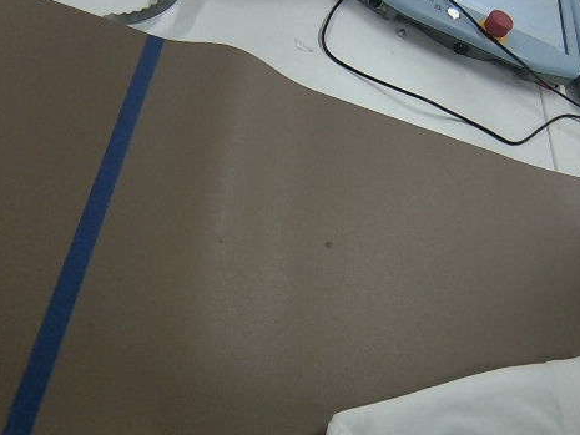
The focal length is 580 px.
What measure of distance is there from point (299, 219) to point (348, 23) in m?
0.362

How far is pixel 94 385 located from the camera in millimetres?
242

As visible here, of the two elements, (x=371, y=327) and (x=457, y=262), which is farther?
(x=457, y=262)

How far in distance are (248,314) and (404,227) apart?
118 millimetres

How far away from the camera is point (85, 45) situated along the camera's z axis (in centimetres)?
34.0

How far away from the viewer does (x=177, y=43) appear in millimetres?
365

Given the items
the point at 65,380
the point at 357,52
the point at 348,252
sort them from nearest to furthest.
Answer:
the point at 65,380 < the point at 348,252 < the point at 357,52

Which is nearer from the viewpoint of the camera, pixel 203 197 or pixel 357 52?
pixel 203 197

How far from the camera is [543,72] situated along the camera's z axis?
2.139 feet

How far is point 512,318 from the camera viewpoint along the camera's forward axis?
337 millimetres

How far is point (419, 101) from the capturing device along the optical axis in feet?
1.932

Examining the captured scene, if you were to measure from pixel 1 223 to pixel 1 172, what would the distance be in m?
0.028

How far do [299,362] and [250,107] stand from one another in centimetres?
16.0

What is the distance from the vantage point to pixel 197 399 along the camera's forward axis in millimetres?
253

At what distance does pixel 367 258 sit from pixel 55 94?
0.190m

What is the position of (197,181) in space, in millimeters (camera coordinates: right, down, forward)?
(-49, -19, 315)

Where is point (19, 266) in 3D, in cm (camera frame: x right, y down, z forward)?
(-11.9, 2.2, 26.0)

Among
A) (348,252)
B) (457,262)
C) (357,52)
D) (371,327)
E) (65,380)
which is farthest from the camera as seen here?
(357,52)

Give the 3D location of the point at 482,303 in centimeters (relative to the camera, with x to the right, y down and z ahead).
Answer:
(11.3, 5.1, 33.5)

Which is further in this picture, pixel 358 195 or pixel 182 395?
pixel 358 195

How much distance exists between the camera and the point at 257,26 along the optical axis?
56.5cm

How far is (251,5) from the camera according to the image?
1.898ft
